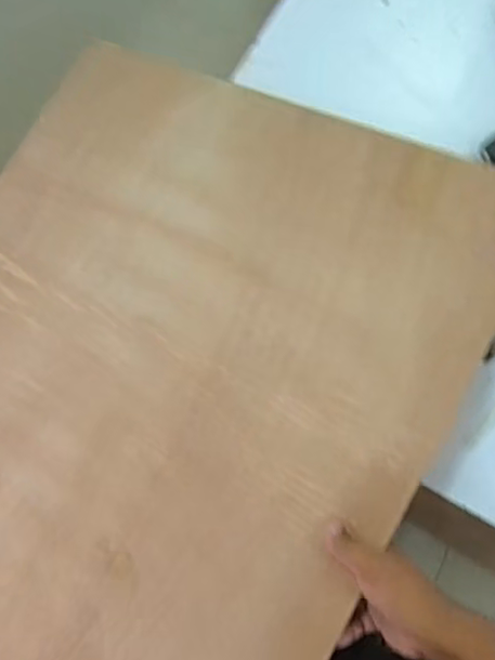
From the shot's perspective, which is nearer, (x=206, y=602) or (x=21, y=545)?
(x=206, y=602)

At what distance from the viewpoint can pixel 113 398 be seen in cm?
70.3

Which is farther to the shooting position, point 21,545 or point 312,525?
point 21,545

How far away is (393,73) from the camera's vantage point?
0.804m

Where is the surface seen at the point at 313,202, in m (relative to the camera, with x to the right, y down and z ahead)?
(0.070, -0.131, 0.712)

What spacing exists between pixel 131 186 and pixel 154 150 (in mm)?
48

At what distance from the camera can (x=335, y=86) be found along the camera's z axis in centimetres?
81.1

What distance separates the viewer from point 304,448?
611 mm

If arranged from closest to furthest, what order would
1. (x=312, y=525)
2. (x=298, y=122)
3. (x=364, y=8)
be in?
1. (x=312, y=525)
2. (x=298, y=122)
3. (x=364, y=8)

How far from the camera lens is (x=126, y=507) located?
0.646 metres

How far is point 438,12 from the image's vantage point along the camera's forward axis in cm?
80.8

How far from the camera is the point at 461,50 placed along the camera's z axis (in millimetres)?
787

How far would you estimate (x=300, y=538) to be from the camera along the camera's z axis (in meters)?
0.579

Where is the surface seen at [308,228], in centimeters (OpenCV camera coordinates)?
(6.4, -10.4, 70.5)

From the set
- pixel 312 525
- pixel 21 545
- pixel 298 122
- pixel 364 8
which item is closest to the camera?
pixel 312 525

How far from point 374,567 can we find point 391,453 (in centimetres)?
10.8

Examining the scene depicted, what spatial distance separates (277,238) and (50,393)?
29.3 centimetres

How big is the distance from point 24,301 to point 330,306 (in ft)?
1.158

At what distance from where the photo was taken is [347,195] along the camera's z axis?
700mm

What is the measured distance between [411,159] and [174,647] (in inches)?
20.82

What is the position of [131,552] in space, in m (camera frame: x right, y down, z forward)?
(-0.112, 0.214, 0.629)

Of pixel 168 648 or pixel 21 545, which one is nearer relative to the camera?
pixel 168 648

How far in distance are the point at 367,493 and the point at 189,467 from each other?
0.178 metres
